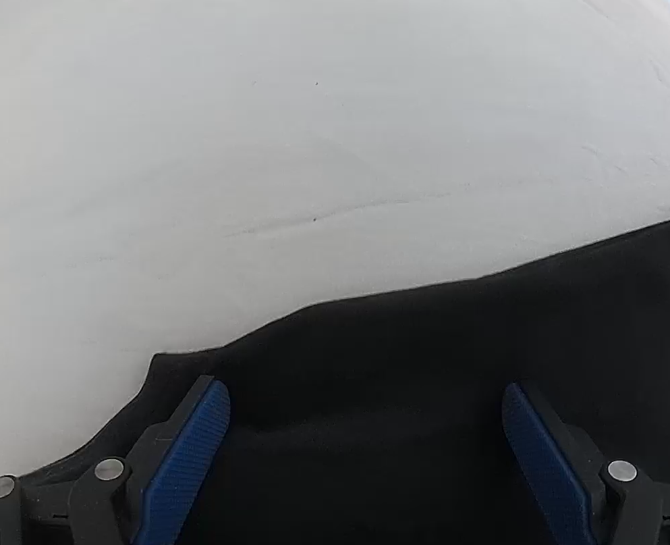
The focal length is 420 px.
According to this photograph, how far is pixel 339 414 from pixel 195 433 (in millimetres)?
43

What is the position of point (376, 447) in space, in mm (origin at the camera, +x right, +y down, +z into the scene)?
(11, 50, 112)

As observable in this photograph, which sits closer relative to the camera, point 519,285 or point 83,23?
point 519,285

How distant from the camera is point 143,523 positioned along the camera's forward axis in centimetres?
5.9

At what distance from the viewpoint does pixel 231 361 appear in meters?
0.118

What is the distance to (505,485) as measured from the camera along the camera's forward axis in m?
0.102

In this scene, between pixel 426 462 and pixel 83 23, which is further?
pixel 83 23

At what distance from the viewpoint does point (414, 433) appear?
11.3 centimetres

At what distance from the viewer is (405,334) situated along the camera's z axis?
12.2 centimetres

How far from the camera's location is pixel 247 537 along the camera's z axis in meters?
0.099

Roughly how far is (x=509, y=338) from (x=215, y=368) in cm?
9.0

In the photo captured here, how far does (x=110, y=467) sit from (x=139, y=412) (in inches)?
1.35

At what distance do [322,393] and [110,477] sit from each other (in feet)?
0.215

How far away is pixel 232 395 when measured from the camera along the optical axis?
0.116 metres

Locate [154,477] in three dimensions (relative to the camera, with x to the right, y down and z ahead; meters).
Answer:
(-0.037, 0.040, 0.070)

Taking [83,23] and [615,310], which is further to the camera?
[83,23]

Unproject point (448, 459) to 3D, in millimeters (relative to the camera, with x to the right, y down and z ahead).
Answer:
(32, 54, 108)

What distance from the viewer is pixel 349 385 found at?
0.388 feet

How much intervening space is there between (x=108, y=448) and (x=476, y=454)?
107 mm

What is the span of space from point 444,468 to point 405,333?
0.138 ft

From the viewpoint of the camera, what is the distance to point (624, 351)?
0.118 m
